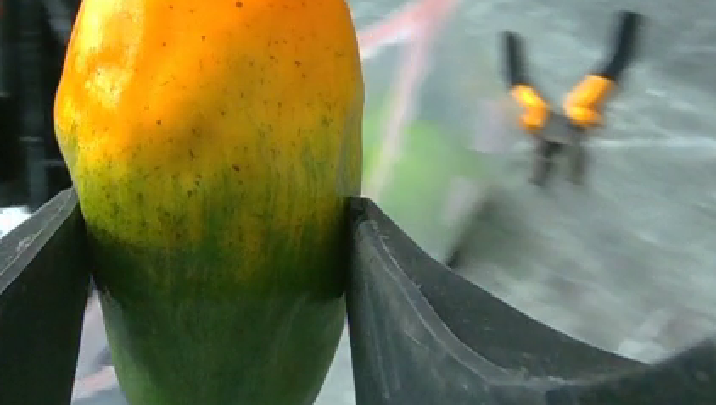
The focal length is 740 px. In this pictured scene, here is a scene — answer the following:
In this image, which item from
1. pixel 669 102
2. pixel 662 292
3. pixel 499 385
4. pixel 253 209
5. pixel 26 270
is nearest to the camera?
pixel 499 385

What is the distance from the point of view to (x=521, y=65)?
0.570m

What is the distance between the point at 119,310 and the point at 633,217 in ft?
1.314

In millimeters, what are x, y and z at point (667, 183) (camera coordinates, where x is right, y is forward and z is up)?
(183, 475, 13)

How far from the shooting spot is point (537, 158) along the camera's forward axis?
20.58 inches

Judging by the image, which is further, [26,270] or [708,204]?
[708,204]

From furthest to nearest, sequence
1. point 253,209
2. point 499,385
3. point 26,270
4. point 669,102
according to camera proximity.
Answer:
1. point 669,102
2. point 253,209
3. point 26,270
4. point 499,385

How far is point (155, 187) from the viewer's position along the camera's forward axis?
0.116 metres

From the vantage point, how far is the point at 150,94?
0.111 metres

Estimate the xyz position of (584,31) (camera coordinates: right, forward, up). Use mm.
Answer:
(163, 556, 126)

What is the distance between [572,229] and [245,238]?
402 millimetres

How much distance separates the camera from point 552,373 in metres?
0.067

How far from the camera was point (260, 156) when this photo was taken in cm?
11.6

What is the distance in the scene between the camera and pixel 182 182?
0.379 ft

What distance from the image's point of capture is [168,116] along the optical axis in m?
0.111

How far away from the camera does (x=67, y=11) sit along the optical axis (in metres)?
0.241

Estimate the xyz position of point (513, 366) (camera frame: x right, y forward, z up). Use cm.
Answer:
(1.3, 6.9, -1.4)

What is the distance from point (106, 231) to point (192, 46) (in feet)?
0.124

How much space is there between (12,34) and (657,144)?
39.4cm

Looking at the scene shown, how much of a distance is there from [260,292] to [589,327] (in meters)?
0.368

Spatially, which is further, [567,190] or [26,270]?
[567,190]

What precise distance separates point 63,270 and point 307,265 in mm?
42

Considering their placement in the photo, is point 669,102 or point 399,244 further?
point 669,102
